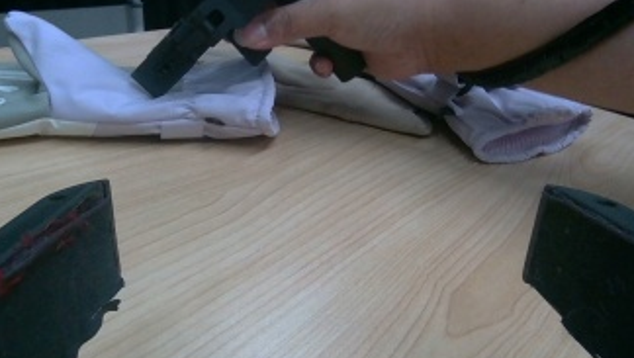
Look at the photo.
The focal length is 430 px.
Compare the depth of the spot at pixel (631,261) and the spot at pixel (308,2). Which is farther?

The spot at pixel (308,2)

ok so the spot at pixel (57,182) and the spot at pixel (269,8), which one is further away from the camera in this shot

The spot at pixel (269,8)

Say whether the spot at pixel (499,32) sits closer to the lens than the spot at pixel (302,147) does. (yes/no)

Yes

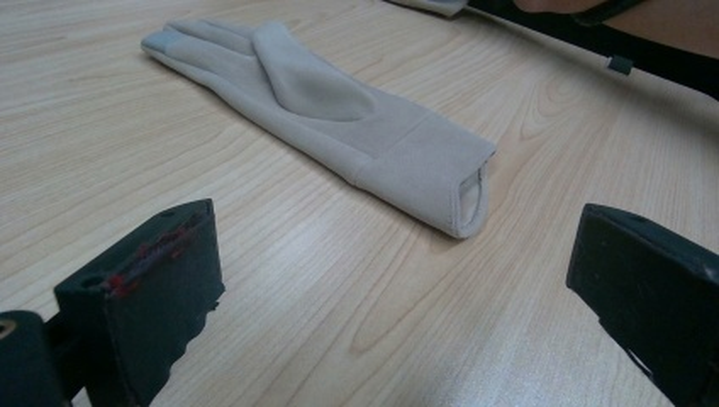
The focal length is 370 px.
Compare the depth of the spot at pixel (684,165) and the spot at pixel (97,175). Which is farther?

The spot at pixel (684,165)

ok so the spot at pixel (316,382) and the spot at pixel (112,50), which one is further away from the camera in this shot

The spot at pixel (112,50)

Say whether the spot at pixel (645,338) sits closer to the lens than the spot at pixel (382,177) does. (yes/no)

Yes

